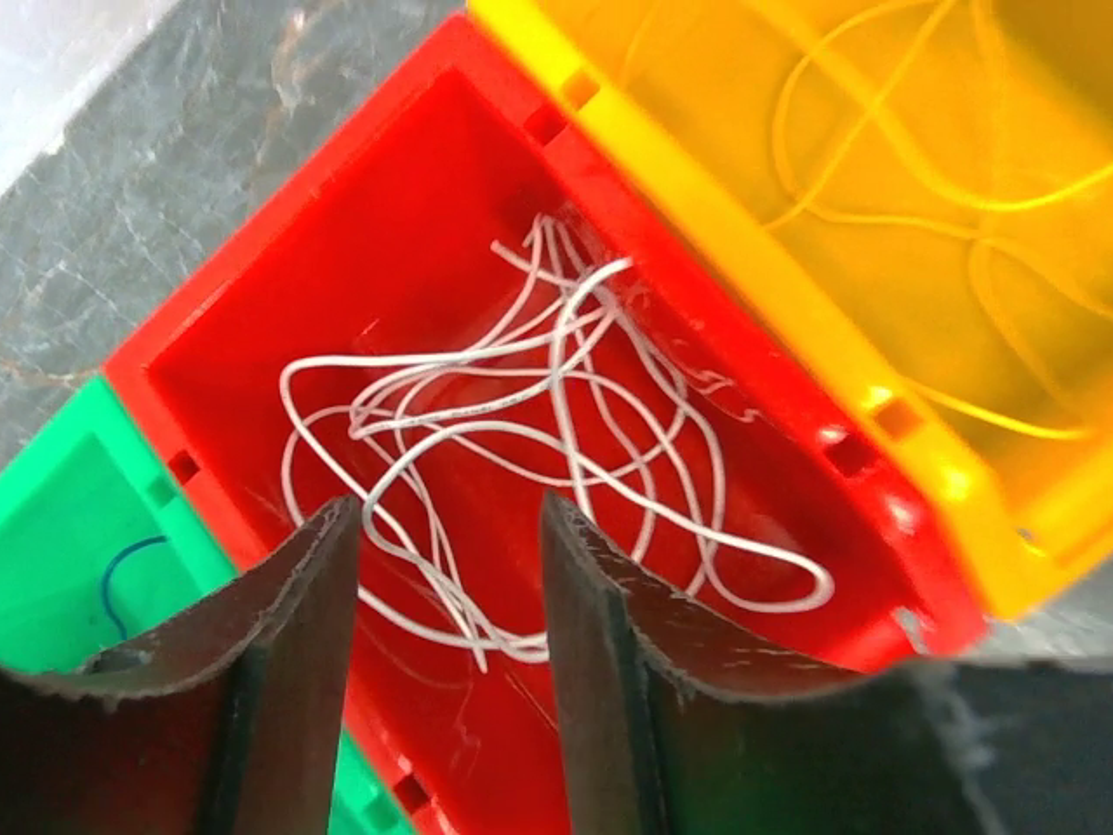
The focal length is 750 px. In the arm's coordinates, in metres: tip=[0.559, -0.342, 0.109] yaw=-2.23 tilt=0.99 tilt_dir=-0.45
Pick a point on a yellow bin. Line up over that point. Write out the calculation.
Yellow bin: at (910, 157)
Where the gripper would land: (535, 503)
Offset right in the image: about 0.105 m
Offset up in the image: about 0.094 m
Image right, in the arm's axes = (cos(yaw), sin(yaw)) = (cos(-2.23), sin(-2.23)) = (-0.612, -0.790)
Image up, in the arm's axes = (-sin(yaw), cos(yaw)) = (0.790, -0.612)
Move = offset right * image right + offset up * image up = 0.105 * (-0.612, -0.790) + 0.094 * (0.790, -0.612) = (0.010, -0.140) m
New position = tip + move = (0.559, -0.342) + (0.010, -0.140) = (0.569, -0.482) m
Length of the move = sqrt(0.010^2 + (-0.140)^2) = 0.140 m
Lined up to begin with (within 0.02 m)? 0.140 >= 0.02, so no
